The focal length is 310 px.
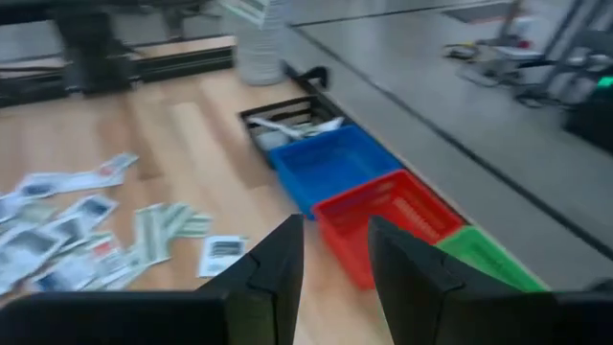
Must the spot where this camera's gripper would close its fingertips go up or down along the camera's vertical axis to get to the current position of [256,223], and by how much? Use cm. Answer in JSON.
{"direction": "down", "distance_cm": 4.9}

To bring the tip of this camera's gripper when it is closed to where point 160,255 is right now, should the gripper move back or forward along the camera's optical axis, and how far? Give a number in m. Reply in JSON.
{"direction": "forward", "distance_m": 0.262}

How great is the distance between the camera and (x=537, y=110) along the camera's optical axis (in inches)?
100.27

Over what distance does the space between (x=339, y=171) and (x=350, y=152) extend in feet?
0.127

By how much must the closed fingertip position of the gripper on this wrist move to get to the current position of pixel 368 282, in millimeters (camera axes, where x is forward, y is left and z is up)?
(228, -56, -100)

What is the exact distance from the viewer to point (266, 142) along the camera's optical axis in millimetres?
483

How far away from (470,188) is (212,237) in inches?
69.62

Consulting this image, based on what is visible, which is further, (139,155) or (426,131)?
(426,131)

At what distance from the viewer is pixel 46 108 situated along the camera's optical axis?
1.828 ft

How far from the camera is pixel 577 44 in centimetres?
234.4

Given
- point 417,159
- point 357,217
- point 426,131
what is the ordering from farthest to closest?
point 426,131, point 417,159, point 357,217

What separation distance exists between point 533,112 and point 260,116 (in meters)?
2.798

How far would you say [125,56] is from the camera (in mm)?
620

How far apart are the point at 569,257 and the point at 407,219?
1.588 meters

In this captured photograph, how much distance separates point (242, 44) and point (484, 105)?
2.492 metres

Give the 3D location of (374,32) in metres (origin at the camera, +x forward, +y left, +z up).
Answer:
(3.558, -0.785, 1.625)

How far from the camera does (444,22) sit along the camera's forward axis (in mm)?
3958

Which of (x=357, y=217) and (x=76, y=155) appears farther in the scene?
(x=76, y=155)

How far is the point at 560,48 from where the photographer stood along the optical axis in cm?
280.3

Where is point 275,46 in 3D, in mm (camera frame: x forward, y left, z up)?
(630, 64, 258)

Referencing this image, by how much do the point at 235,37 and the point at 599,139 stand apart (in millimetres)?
2720

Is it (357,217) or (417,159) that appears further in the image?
(417,159)

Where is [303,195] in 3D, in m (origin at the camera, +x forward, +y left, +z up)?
(0.388, 0.004, -0.027)

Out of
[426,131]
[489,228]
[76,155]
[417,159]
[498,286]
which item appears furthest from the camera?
[426,131]

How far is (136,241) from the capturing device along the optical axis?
1.253ft

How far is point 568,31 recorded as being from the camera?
272.6 centimetres

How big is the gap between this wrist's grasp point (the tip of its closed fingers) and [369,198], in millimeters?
330
